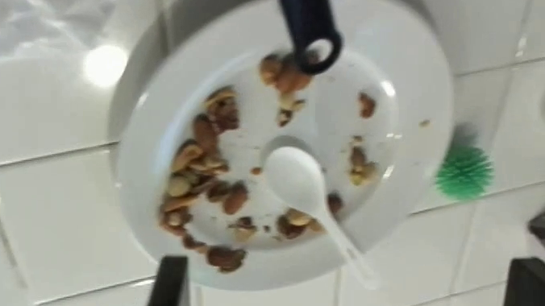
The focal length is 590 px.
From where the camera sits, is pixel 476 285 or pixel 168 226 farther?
pixel 476 285

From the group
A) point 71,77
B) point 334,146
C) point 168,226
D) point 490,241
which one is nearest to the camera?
point 71,77

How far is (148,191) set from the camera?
13.06 inches

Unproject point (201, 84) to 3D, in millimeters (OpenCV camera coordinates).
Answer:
(-37, -35, 310)

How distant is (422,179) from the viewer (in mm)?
401

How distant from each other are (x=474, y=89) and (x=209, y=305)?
9.38 inches

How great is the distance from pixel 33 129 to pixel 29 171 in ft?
0.09

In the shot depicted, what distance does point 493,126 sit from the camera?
42.4cm

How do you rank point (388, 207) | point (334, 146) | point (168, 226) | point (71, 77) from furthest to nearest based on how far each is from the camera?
point (388, 207), point (334, 146), point (168, 226), point (71, 77)

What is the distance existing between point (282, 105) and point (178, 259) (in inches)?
8.20

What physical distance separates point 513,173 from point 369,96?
0.17 meters

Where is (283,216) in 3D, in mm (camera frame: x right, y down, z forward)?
(7, 42, 389)

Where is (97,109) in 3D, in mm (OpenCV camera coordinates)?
(-96, -24, 321)

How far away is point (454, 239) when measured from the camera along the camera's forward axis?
48.1 cm

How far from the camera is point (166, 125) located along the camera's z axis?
0.31 meters

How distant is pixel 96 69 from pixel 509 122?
284 mm

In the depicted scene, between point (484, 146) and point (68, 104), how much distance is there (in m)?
0.29

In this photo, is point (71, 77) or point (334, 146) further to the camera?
point (334, 146)

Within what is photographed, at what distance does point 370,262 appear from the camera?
463mm

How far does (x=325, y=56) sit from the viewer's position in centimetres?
29.2

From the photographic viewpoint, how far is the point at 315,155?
372 millimetres

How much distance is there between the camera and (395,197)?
40.5 centimetres

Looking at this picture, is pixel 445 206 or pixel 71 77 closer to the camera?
pixel 71 77
